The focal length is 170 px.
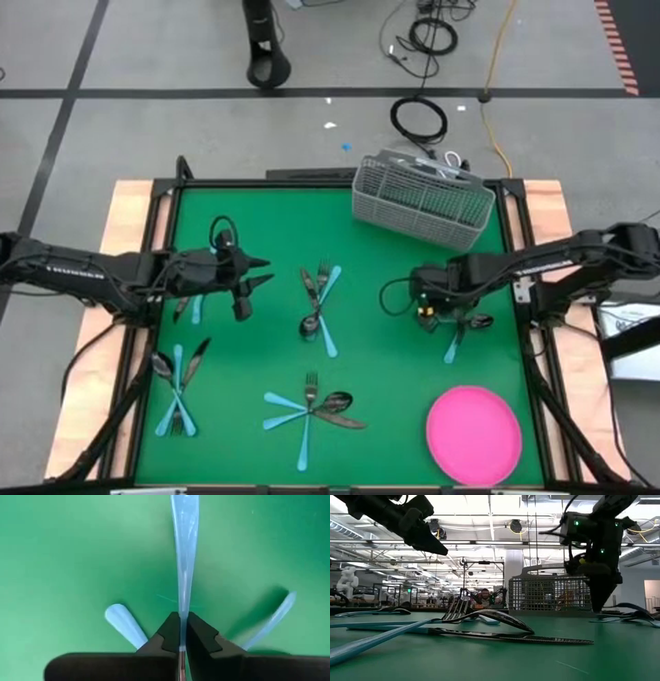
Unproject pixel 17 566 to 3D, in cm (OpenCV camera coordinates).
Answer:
(-10.8, -1.6, 11.9)

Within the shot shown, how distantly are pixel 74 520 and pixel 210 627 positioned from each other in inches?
4.44

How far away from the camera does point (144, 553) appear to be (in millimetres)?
118

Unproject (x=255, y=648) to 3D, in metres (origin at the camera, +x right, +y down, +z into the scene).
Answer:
(0.069, 0.047, 0.129)

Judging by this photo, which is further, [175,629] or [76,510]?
[76,510]

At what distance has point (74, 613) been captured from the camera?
12.5 cm

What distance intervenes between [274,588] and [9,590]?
0.196m

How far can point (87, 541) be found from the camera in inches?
4.60

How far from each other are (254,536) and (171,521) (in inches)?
2.34

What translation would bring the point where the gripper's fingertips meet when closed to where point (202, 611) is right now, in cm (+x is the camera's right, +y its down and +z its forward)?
(1.7, -0.2, 1.5)

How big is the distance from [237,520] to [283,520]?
32 mm

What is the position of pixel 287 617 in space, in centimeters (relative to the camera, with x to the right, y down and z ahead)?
(9.2, 2.1, 12.5)

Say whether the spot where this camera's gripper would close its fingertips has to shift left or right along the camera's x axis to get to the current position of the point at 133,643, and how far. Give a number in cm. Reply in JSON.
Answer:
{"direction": "left", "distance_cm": 3.5}

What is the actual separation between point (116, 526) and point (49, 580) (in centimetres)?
6.3

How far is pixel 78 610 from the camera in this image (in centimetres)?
12.4

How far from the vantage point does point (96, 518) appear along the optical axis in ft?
0.375

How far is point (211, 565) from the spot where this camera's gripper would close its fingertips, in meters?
0.043

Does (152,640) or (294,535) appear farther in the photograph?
(294,535)

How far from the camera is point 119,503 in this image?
113mm

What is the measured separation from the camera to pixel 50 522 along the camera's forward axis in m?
0.115

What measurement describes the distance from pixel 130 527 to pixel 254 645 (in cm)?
12.8

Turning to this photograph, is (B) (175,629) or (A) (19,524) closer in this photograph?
(B) (175,629)

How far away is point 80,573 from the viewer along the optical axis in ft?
0.394

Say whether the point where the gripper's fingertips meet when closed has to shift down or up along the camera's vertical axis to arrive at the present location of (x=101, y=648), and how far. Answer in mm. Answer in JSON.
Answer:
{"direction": "down", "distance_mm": 28}

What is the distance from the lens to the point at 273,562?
0.119 meters
